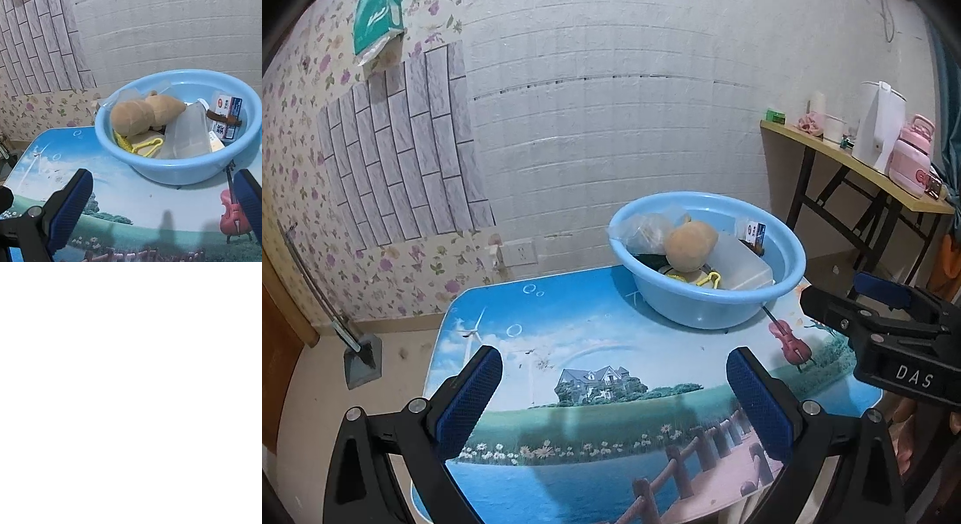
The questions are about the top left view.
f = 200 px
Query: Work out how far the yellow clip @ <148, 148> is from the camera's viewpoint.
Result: around 26 centimetres
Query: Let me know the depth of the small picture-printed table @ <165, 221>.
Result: around 25 centimetres
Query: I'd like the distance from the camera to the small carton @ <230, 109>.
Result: around 27 centimetres
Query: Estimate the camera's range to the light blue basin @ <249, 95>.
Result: around 26 centimetres
